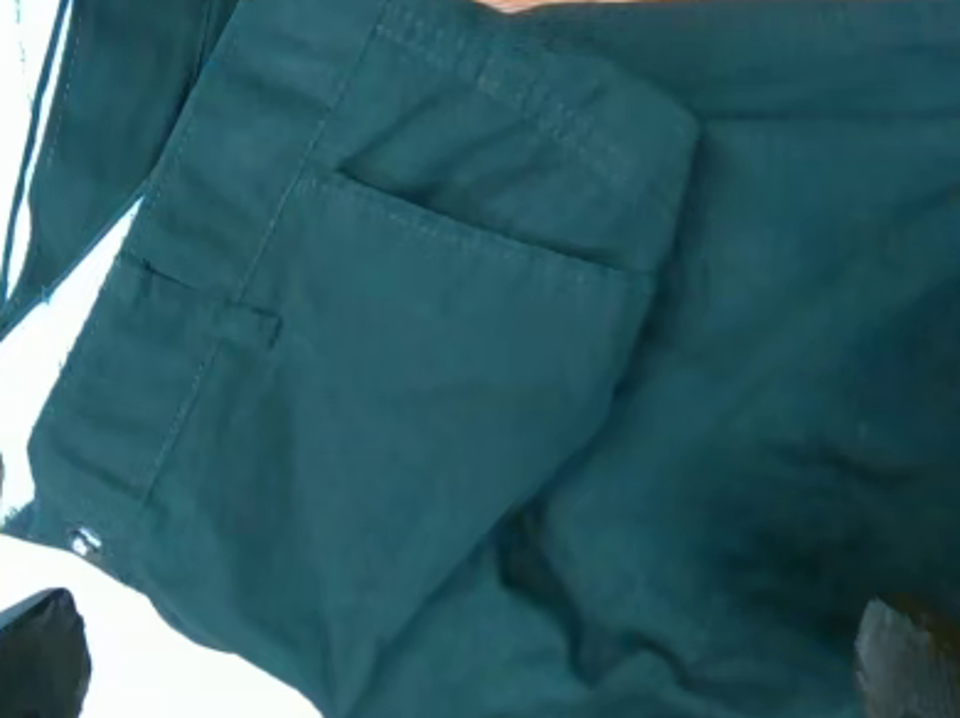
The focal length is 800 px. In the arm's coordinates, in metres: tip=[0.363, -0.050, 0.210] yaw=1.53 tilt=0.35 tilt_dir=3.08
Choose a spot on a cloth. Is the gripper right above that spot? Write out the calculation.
Cloth: pixel (860, 185)
Going straight down, the gripper lands at: (469, 393)
Offset right in the image ≈ 0.147 m
Offset up in the image ≈ 0.076 m
Image right, in the arm's axes = (cos(yaw), sin(yaw)) = (cos(1.53), sin(1.53)) = (0.041, 0.999)
Image up, in the arm's axes = (-sin(yaw), cos(yaw)) = (-0.999, 0.041)
Move = offset right * image right + offset up * image up = 0.147 * (0.041, 0.999) + 0.076 * (-0.999, 0.041) = (-0.070, 0.150) m
Target = tip + move = (0.363, -0.050) + (-0.070, 0.150) = (0.293, 0.100) m
Distance to move = sqrt((-0.070)^2 + 0.150^2) = 0.166 m
Lined up (within 0.02 m)? 0.166 >= 0.02, so no
